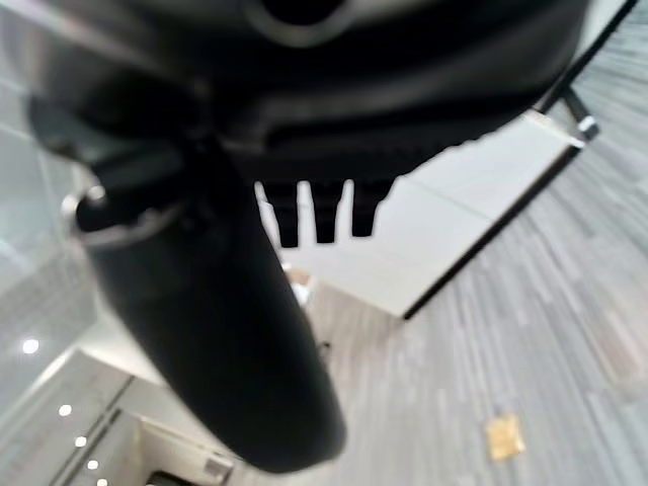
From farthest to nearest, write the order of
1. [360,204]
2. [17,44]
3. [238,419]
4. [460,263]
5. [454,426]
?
[460,263] → [454,426] → [360,204] → [238,419] → [17,44]

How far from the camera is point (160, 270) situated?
0.198 ft

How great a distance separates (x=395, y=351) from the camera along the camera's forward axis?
1.507 meters

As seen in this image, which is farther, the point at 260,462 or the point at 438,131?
the point at 260,462

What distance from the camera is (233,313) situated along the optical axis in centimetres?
6.7

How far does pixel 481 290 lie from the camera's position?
1.120 m

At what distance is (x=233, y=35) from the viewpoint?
0.045 meters

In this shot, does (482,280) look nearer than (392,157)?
No

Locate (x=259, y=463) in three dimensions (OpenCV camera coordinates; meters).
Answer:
(-0.018, 0.061, 0.088)

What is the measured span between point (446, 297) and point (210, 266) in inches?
54.51

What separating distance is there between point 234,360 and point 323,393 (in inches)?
1.14

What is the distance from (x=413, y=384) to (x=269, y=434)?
51.58 inches

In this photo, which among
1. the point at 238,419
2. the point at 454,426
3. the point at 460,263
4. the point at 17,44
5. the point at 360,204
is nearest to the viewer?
the point at 17,44

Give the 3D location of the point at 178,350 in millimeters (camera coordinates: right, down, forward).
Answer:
(-32, 22, 68)

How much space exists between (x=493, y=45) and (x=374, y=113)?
2.0 cm

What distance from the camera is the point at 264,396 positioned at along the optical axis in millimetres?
77

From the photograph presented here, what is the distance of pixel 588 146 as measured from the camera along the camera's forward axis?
3.113ft

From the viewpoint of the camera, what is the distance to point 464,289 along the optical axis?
121.9 cm

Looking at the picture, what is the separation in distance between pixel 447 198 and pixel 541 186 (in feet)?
0.998

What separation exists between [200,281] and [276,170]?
0.099 ft

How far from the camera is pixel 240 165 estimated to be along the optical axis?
0.218 feet

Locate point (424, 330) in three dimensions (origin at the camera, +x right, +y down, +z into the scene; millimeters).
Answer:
(452, 342, 1347)

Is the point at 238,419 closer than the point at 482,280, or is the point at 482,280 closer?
the point at 238,419
